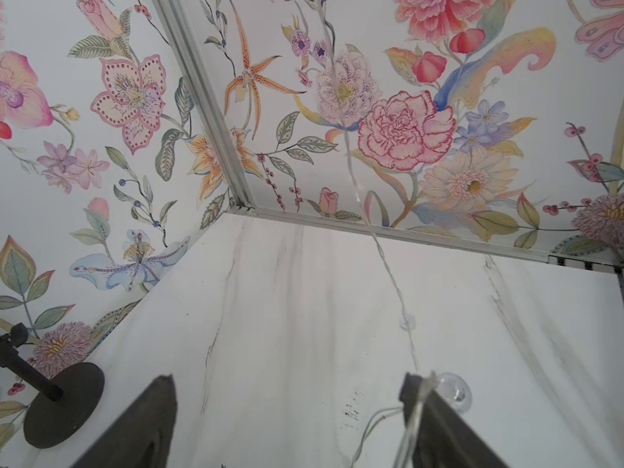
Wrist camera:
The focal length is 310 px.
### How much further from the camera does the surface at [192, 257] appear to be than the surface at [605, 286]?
22.3 centimetres

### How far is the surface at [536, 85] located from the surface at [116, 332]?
73.2 centimetres

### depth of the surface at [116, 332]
54.1 centimetres

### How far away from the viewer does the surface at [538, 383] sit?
36.3 centimetres

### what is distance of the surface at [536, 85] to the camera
40.8 centimetres

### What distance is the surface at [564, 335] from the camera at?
39.4 centimetres

